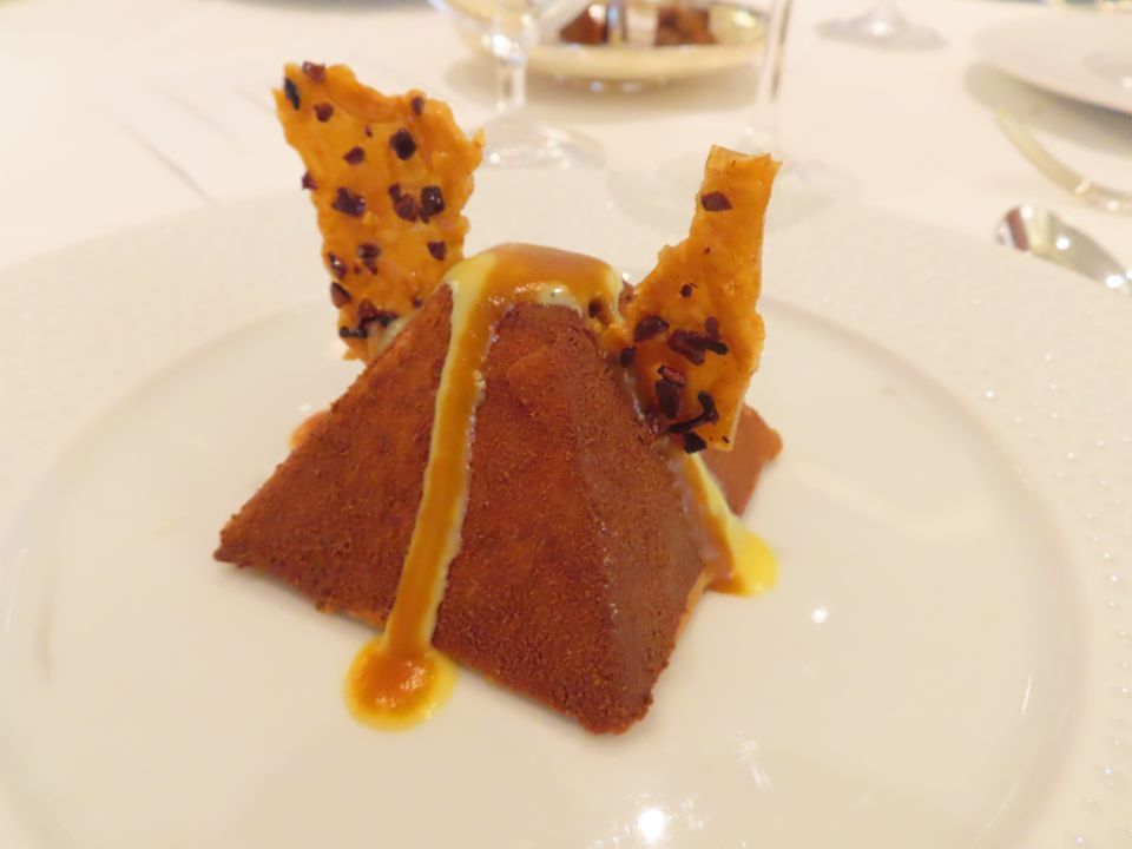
Ignoring perspective, which is bigger, the crispy wafer shard near 703,307 or the golden sauce streak near 439,524? -> golden sauce streak
Across, is the crispy wafer shard near 703,307 bigger than 4 centimeters? -> nope
The tuile cracker near 379,192: how wide? Measure in cm. -> 2.6
Can you tell how far the crispy wafer shard near 703,307 is from the camera? Measure in cm. -> 20.0
